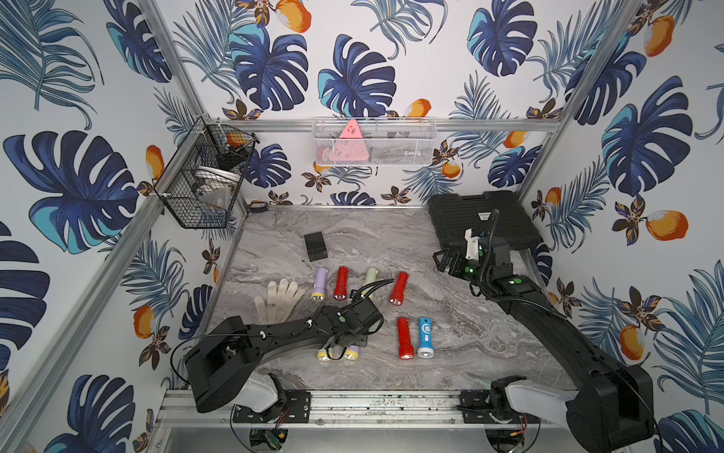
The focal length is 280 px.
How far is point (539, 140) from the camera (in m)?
1.018
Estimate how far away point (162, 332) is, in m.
0.772
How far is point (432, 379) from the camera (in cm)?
81.4
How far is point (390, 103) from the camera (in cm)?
91.4
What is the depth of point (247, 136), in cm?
95.8
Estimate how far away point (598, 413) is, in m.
0.403
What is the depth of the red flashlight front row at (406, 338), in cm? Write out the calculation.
True span ≈ 12.4 cm
Opposite edges: (403, 317), (408, 359)
Span in the image = √((408 - 403)² + (359 - 317)²) = 42 px
Distance = focal length · true span / span in the image = 280 · 12.4 / 42 = 82.7 cm
